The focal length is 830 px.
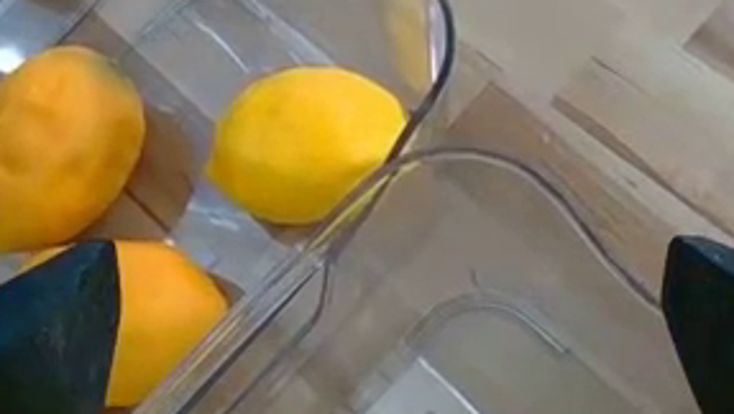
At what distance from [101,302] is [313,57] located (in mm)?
243

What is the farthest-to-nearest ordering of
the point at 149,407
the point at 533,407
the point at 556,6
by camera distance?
the point at 556,6
the point at 533,407
the point at 149,407

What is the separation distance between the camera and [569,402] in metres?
0.28

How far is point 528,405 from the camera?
11.06 inches

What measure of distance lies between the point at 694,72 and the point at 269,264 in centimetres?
16.8

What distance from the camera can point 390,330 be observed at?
0.969 feet

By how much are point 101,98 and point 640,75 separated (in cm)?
19.4

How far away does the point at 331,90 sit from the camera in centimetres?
27.5

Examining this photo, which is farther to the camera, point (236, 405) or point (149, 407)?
point (236, 405)

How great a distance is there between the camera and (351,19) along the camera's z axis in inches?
13.11

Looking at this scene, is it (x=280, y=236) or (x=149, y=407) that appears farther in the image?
(x=280, y=236)

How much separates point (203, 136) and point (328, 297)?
0.274 feet

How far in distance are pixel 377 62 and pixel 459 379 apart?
0.404 feet

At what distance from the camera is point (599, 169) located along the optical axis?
0.978 feet

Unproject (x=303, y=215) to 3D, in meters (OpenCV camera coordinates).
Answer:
(-0.022, 0.003, 0.282)

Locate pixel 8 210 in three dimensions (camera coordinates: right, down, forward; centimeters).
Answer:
(-12.3, 0.1, 28.1)

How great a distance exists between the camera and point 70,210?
0.940 feet

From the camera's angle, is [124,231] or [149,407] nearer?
[149,407]

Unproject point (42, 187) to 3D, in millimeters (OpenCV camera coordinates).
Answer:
(-111, -7, 279)

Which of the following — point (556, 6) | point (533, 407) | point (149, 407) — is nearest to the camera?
point (149, 407)

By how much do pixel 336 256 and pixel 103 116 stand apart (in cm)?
9.7

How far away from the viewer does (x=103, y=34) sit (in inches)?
13.87

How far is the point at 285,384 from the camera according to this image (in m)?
0.30
